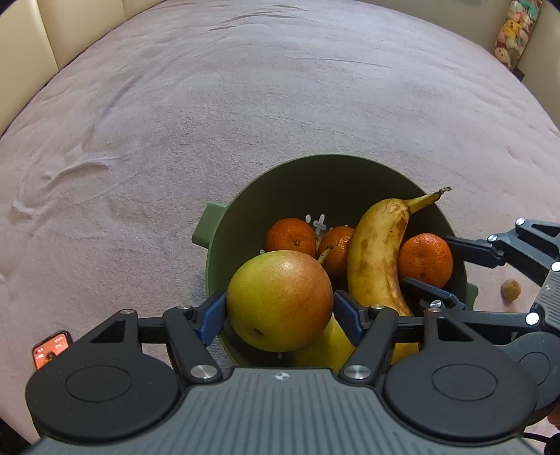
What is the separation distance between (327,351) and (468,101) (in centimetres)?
63.3

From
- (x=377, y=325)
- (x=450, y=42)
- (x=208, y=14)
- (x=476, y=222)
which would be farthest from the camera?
(x=450, y=42)

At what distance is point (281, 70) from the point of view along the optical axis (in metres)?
0.42

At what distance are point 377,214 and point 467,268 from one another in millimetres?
161

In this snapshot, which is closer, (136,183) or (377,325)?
(377,325)

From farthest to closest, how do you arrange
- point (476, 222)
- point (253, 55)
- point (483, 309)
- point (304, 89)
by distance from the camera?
point (253, 55), point (304, 89), point (476, 222), point (483, 309)

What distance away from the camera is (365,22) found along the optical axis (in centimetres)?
65.2

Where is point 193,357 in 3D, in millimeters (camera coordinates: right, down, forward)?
(-25, 35, 66)

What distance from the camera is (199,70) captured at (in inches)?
16.57

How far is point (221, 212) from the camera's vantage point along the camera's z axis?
18.0 cm

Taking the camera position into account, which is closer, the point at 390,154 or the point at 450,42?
the point at 390,154

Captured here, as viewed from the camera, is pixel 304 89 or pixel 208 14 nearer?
pixel 304 89

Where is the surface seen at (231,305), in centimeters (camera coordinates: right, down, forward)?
(-2.6, 3.6, 12.8)

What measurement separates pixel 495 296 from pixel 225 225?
311 millimetres

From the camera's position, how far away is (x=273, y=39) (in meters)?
0.51

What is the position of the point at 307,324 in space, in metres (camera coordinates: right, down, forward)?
(0.012, 0.044, 0.121)

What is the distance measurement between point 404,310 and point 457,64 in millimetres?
867

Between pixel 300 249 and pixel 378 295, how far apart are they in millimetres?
79

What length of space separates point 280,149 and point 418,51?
2.148 feet

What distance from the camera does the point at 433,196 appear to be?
7.34 inches

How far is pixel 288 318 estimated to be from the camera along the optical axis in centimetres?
11.8

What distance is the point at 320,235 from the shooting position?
0.851 ft

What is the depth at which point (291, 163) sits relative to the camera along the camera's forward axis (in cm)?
20.4
